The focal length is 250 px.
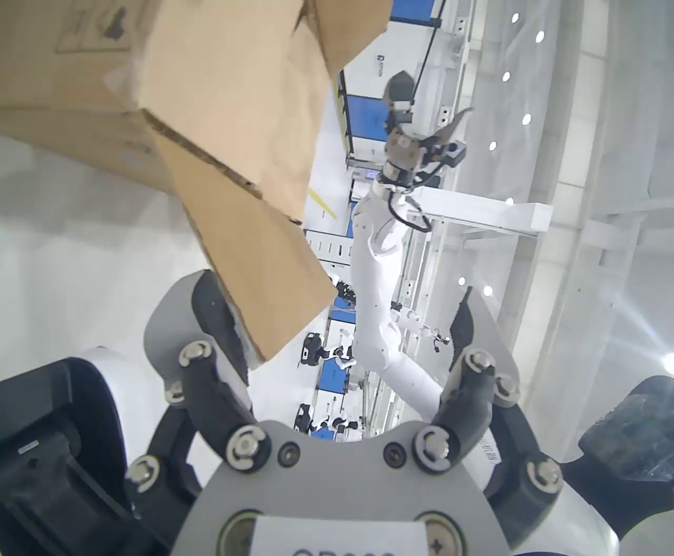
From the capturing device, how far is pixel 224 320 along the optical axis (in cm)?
10.3

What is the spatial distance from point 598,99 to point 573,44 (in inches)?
43.98

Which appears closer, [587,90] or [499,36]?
[587,90]

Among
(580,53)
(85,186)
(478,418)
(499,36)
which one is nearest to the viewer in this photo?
(478,418)

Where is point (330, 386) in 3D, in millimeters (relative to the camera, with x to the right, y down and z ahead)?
(-295, 2437, 5610)

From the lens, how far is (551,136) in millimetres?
4711

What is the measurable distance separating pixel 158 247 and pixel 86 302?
0.11m

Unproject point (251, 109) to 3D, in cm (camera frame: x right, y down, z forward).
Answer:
(-7.0, -12.7, 18.5)

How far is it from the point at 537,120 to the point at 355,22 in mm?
6582

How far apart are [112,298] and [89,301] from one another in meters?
0.03

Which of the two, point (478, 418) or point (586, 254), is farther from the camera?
point (586, 254)

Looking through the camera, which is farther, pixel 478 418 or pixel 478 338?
pixel 478 338

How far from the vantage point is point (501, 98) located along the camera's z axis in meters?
5.55

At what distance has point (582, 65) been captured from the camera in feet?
13.13

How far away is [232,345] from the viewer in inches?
3.83

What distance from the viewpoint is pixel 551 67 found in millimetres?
4375

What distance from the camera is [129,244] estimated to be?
11.11 inches

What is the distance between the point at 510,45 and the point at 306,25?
7675 mm

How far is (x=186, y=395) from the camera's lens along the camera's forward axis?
7.1cm

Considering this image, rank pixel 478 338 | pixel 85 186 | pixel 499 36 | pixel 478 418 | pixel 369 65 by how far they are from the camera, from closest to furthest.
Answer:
pixel 478 418 < pixel 478 338 < pixel 85 186 < pixel 369 65 < pixel 499 36

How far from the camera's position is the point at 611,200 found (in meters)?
4.28

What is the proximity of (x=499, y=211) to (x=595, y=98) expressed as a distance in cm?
266.3

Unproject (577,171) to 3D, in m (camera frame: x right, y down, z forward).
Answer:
(4.475, -2.049, 4.537)
